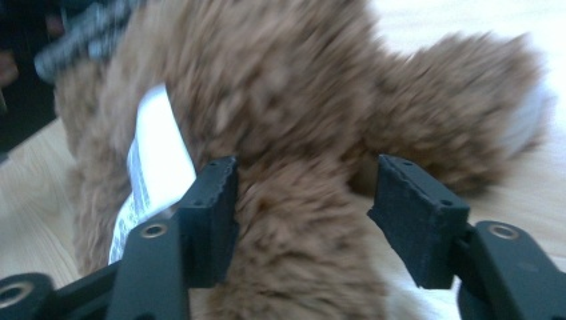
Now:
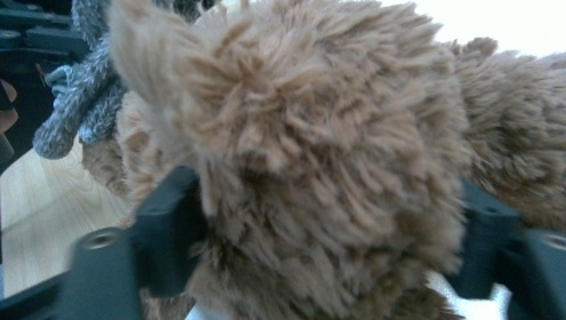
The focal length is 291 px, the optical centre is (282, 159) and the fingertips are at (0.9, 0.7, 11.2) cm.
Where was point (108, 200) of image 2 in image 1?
[65, 203]
